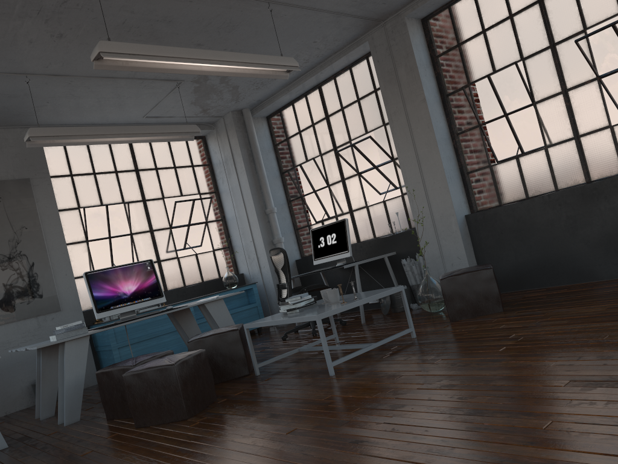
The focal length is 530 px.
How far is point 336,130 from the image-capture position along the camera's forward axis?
7328 mm

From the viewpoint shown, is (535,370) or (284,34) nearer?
(535,370)

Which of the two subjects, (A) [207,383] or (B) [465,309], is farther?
(B) [465,309]

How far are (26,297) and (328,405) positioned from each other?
15.1 ft

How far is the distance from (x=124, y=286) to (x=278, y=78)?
253 cm

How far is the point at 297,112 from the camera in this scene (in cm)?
784

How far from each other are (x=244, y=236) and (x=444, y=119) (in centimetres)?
356

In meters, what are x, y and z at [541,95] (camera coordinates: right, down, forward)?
(2.28, -1.48, 5.23)

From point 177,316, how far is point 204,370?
7.60ft

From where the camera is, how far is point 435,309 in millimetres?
5447

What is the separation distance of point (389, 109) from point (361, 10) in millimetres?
1122

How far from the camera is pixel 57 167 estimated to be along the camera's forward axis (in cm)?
702

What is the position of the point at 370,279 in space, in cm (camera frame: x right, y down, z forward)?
(81, 43, 710)

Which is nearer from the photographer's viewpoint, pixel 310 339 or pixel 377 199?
pixel 310 339

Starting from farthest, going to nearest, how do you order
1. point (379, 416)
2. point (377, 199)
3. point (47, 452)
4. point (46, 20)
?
1. point (377, 199)
2. point (46, 20)
3. point (47, 452)
4. point (379, 416)

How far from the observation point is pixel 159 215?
25.7 feet

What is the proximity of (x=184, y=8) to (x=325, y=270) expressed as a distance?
314 cm

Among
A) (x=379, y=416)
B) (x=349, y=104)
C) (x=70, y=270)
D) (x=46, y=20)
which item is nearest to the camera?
(x=379, y=416)

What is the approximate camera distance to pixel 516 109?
542 cm

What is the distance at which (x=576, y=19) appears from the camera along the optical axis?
4895 mm

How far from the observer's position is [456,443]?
82.6 inches

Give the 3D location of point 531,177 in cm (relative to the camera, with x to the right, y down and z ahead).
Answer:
(226, -71, 544)

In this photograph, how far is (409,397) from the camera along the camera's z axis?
2832 millimetres
